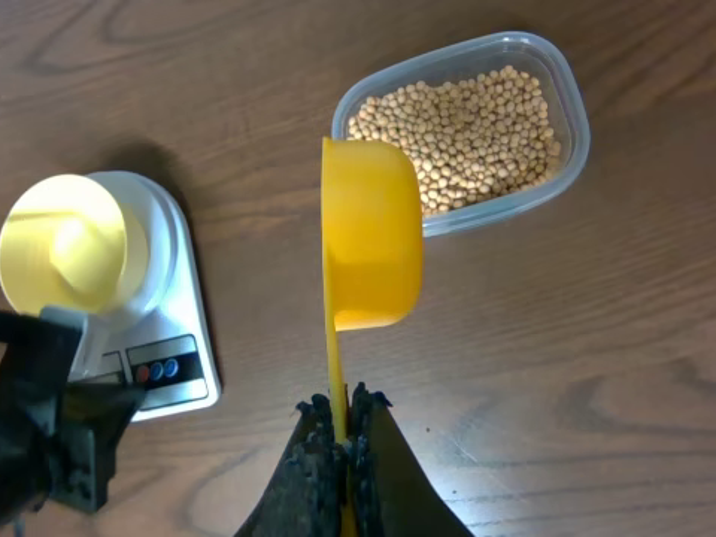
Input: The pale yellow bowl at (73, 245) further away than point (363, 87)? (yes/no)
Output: yes
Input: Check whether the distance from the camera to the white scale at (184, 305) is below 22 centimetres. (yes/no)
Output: no
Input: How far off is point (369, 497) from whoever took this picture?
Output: 6.5 centimetres
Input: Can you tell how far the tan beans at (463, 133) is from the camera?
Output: 34.8 centimetres
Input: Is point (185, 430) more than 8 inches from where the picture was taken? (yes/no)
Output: yes
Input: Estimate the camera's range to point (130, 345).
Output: 40.6 centimetres
